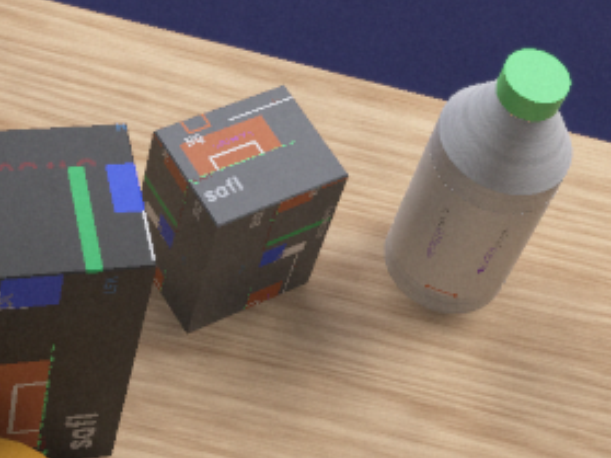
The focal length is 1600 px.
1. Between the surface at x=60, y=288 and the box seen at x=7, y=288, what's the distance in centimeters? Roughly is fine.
approximately 2 cm
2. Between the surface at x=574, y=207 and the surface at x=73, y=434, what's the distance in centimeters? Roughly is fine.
approximately 31 cm
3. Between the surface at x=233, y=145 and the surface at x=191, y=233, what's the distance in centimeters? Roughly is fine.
approximately 4 cm
